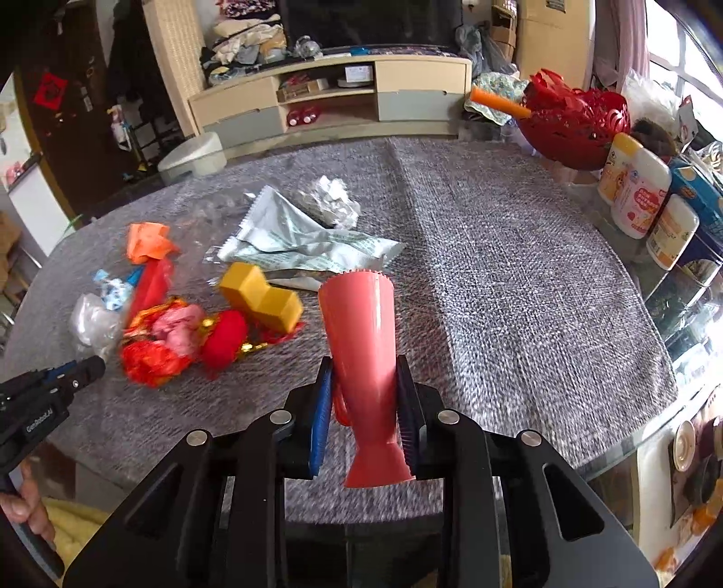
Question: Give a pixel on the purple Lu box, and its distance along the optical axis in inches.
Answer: no purple Lu box in this image

Question: Could you estimate how far point 350,343 is from the camera?
Answer: 4.5 in

Question: Give the pixel coordinates of a yellow block.
Answer: 258,294

Question: Between point 288,417 and the silver wrapper at 307,240, what's the distance?
Answer: 5.9 in

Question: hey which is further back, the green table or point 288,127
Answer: not in the image

Question: Determine whether point 394,109 or the pink plastic cup is closer to the camera.
Answer: the pink plastic cup

